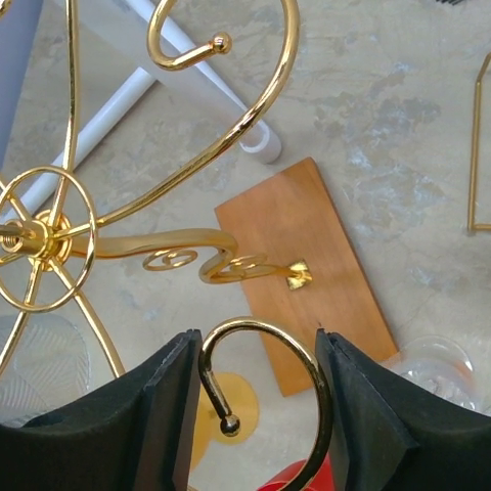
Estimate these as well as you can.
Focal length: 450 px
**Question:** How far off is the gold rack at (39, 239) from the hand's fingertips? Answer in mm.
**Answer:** The fingertips are 89 millimetres from the gold rack at (39, 239).

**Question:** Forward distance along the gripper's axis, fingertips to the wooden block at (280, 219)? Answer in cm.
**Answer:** Roughly 25.5 centimetres.

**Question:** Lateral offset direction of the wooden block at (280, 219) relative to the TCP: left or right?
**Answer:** Looks like right.

